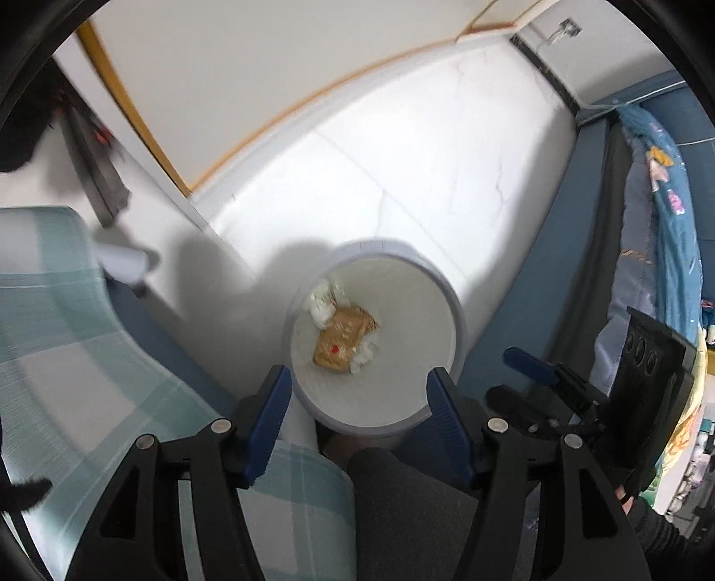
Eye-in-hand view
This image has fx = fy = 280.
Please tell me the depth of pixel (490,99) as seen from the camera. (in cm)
61.7

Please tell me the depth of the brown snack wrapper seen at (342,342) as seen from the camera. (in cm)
44.7

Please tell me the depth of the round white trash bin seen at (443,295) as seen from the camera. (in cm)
30.0

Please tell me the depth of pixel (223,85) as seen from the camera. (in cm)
19.7

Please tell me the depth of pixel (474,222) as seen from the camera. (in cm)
57.0

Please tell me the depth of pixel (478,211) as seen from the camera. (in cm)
57.5

